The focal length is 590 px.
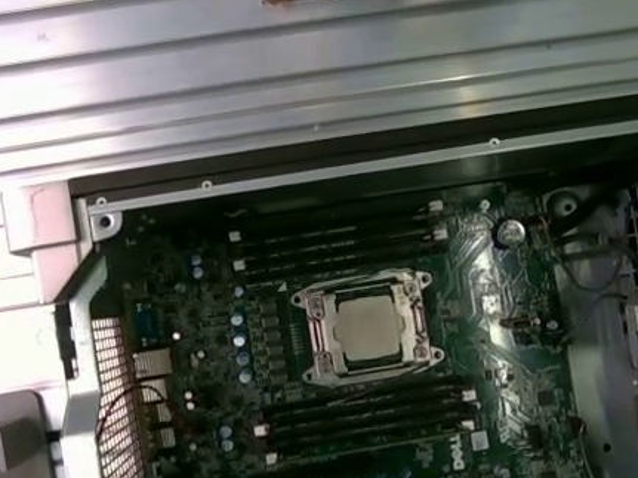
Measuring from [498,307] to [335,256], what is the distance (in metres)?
0.12

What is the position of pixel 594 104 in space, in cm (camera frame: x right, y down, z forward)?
(13.3, -6.5, 28.7)

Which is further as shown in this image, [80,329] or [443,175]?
[443,175]

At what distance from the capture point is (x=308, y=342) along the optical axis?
0.42m

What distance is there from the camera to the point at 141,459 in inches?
14.42

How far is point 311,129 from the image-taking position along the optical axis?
1.489 ft

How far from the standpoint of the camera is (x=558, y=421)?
41.9cm

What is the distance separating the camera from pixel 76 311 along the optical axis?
28.5 cm

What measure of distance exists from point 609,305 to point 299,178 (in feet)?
0.96

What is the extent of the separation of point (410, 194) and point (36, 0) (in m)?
0.32

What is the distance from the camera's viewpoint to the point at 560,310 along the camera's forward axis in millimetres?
427

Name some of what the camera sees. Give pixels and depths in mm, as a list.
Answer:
- cpu cover (370, 293): 419 mm

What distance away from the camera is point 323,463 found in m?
0.41

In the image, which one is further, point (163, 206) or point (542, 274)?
point (542, 274)

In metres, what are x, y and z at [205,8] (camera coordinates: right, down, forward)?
(-0.087, -0.176, 0.462)

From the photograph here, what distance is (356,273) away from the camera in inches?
16.64

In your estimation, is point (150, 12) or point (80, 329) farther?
point (150, 12)

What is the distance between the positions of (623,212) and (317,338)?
0.25 meters
